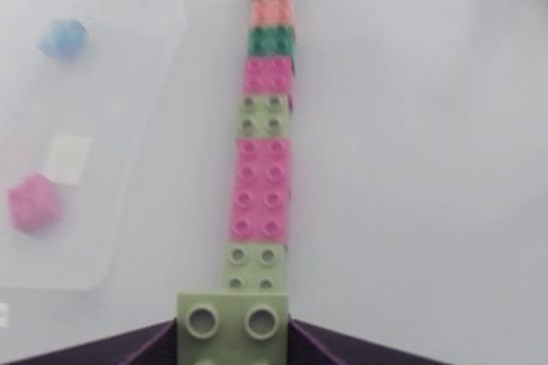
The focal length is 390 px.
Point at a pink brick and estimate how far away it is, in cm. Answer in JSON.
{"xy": [264, 158], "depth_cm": 22.1}
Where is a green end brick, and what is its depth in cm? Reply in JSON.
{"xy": [233, 324], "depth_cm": 9.5}
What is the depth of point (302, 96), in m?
0.251
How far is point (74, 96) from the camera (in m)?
0.294
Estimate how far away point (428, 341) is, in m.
0.193
